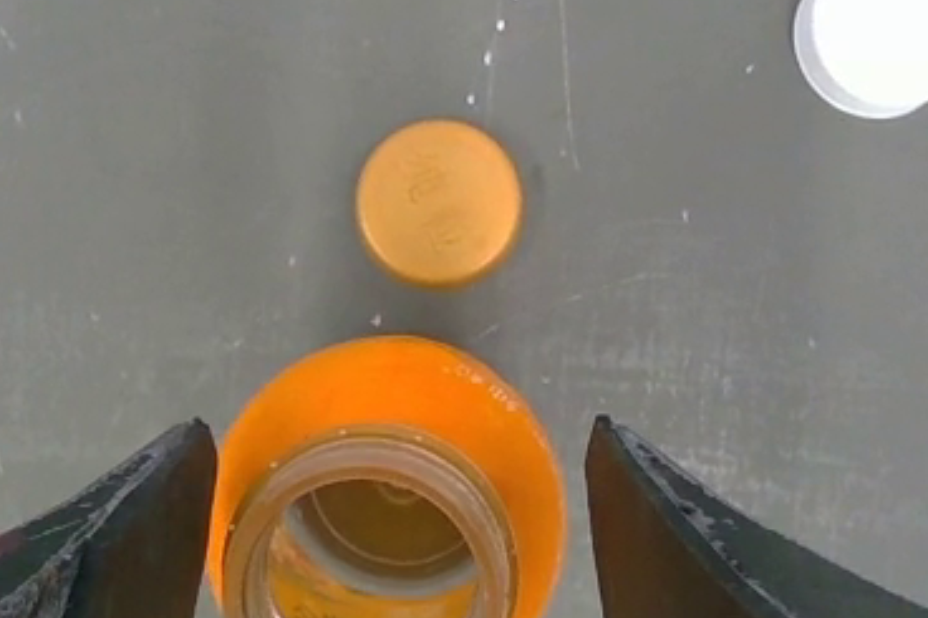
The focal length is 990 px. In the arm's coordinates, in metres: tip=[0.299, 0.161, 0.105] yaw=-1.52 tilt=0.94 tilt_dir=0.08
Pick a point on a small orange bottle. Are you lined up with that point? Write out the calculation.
Small orange bottle: at (412, 611)
Where the gripper would land, going straight down: (401, 444)
Gap right in the picture ~ 0.002 m
Gap up in the picture ~ -0.026 m
Picture right, in the arm's axes = (cos(yaw), sin(yaw)) = (cos(-1.52), sin(-1.52)) = (0.051, -0.999)
Picture up, in the arm's axes = (-sin(yaw), cos(yaw)) = (0.999, 0.051)
Move = gap right * picture right + gap up * picture up = 0.002 * (0.051, -0.999) + (-0.026) * (0.999, 0.051) = (-0.026, -0.003) m
Target = tip + move = (0.299, 0.161) + (-0.026, -0.003) = (0.273, 0.158) m
Distance to move = sqrt((-0.026)**2 + (-0.003)**2) = 0.026 m
Lined up (within 0.02 m)? 0.026 >= 0.02, so no
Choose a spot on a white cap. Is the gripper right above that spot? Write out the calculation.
White cap: at (888, 23)
Where the gripper would land, going straight down: (401, 444)
Gap right in the picture ~ 0.111 m
Gap up in the picture ~ 0.093 m
Picture right, in the arm's axes = (cos(yaw), sin(yaw)) = (cos(-1.52), sin(-1.52)) = (0.051, -0.999)
Picture up, in the arm's axes = (-sin(yaw), cos(yaw)) = (0.999, 0.051)
Move = gap right * picture right + gap up * picture up = 0.111 * (0.051, -0.999) + 0.093 * (0.999, 0.051) = (0.099, -0.106) m
Target = tip + move = (0.299, 0.161) + (0.099, -0.106) = (0.398, 0.055) m
Distance to move = sqrt(0.099**2 + (-0.106)**2) = 0.145 m
Lined up (within 0.02 m)? 0.145 >= 0.02, so no
